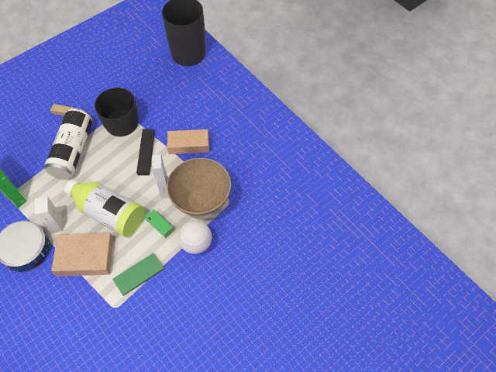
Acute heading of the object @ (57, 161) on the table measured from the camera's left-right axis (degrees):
81
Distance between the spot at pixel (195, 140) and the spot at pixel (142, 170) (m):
0.114
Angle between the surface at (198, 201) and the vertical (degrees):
90
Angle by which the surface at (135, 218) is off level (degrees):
90
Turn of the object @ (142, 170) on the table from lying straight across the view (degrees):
89
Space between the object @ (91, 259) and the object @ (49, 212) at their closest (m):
0.017
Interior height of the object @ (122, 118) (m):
0.061
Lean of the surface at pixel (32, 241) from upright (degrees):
90
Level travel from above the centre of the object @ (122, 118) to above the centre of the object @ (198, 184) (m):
0.243
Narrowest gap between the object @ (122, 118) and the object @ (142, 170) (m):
0.016
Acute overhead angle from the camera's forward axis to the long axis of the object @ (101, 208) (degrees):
60
